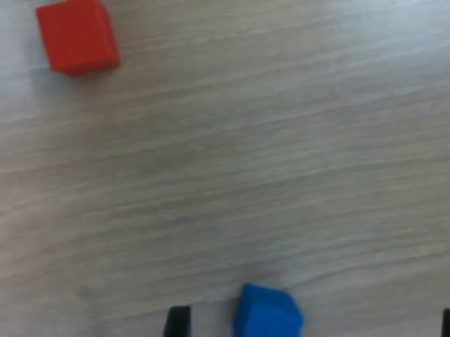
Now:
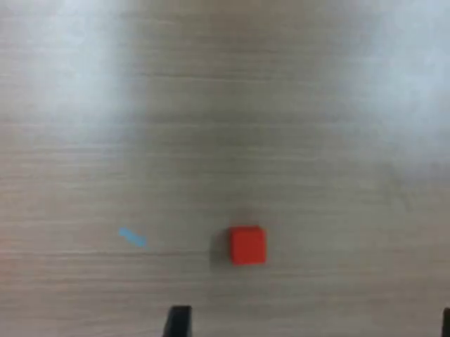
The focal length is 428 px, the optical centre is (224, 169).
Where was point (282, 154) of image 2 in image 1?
out of view
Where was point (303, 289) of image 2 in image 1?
[212, 114]
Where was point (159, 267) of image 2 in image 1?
out of view
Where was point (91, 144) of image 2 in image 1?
out of view
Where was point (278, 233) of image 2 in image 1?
[148, 19]
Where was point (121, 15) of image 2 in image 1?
out of view
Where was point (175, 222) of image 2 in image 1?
out of view
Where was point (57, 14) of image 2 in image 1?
out of view
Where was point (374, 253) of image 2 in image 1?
[326, 28]
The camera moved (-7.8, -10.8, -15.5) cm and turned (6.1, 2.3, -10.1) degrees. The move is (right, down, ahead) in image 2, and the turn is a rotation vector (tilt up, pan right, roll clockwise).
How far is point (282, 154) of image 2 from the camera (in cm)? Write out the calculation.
Match in image 1: out of view, so can't triangulate
Depth by eye ≈ 35.8 cm
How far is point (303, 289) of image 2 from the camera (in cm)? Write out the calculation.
Match in image 1: (212, 114)
Lens distortion: small
With the camera's turn undone = (212, 114) rotated by (-6.1, -2.3, 10.1) degrees = (201, 157)
Shift in y = 157 - 289 = -132 px
Pixels from centre = 157 - 169 = -12 px
Depth = (focal length × move down - pixels from centre × move ahead) / shift = (428 × (-10.8) - (-12) × (-15.5)) / (-132) = (-4622.4 - 186) / (-132) = -4808.4 / (-132) = 36.4 cm
